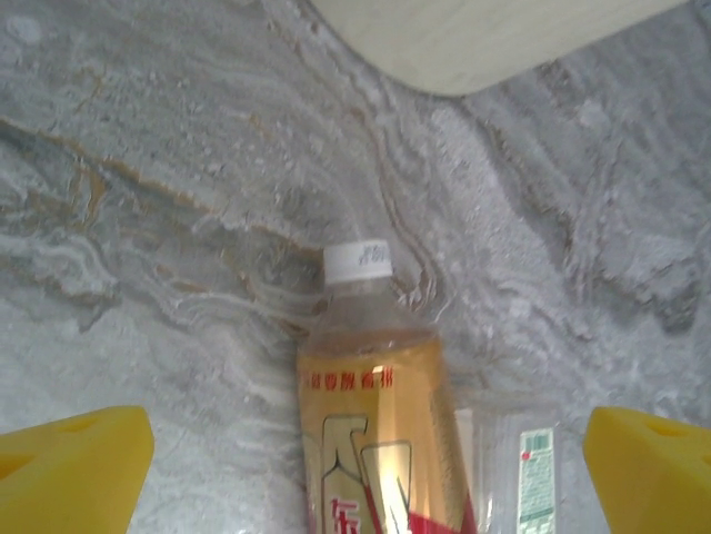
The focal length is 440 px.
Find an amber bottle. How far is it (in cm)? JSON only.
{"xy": [378, 435], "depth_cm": 16.6}
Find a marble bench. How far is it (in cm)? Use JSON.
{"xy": [168, 167], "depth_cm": 18.8}
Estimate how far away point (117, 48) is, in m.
0.18
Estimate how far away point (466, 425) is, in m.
0.27
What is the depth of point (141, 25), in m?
0.19
